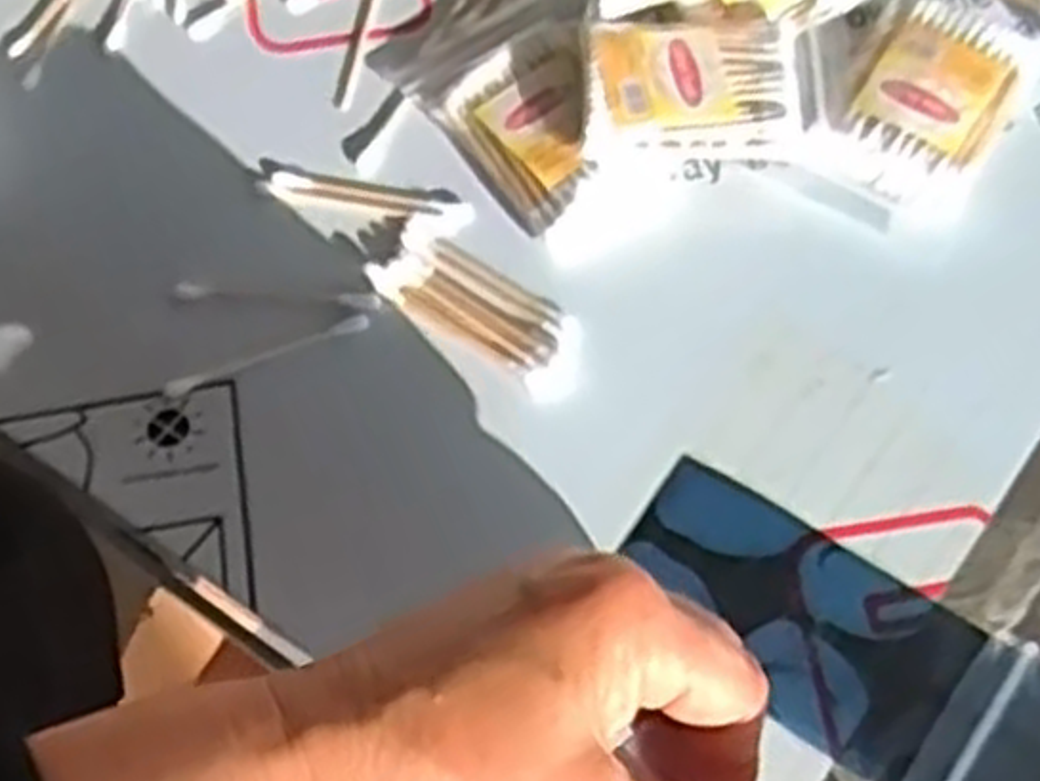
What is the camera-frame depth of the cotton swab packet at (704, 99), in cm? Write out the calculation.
Opposite edges: (587, 92), (797, 90)
Real size across the line of sight ~ 7.3 cm
Size in pixels = sqrt((797 - 587)**2 + (92 - 90)**2) = 210 px
Focal length ~ 1390 px
Depth = focal length * real size / size in pixels = 1390 * 7.3 / 210 = 48.3 cm
